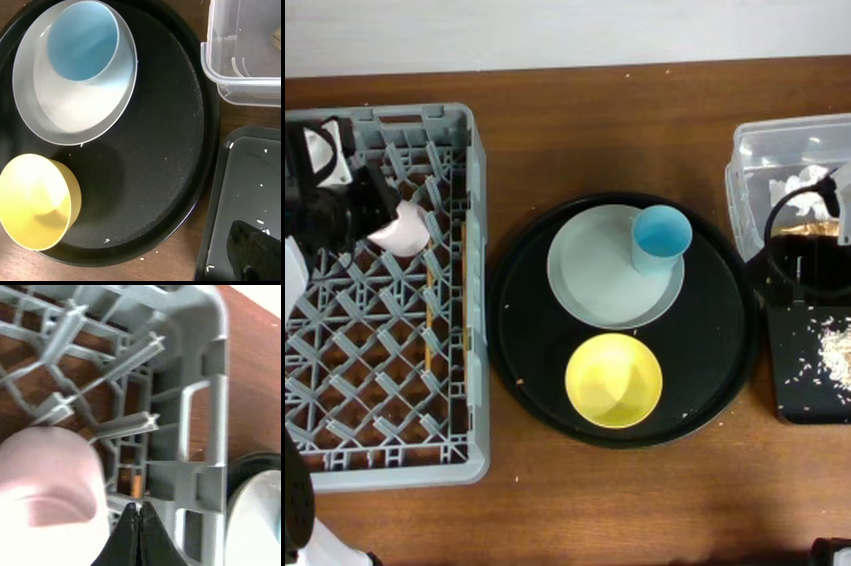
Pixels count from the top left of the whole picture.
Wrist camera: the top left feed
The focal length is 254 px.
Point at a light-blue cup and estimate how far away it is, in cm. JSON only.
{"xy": [84, 39], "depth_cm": 27.2}
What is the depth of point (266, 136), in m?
0.25
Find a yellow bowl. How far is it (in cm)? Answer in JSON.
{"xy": [37, 200], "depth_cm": 36.4}
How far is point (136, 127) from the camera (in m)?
0.31
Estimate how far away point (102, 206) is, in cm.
33.0
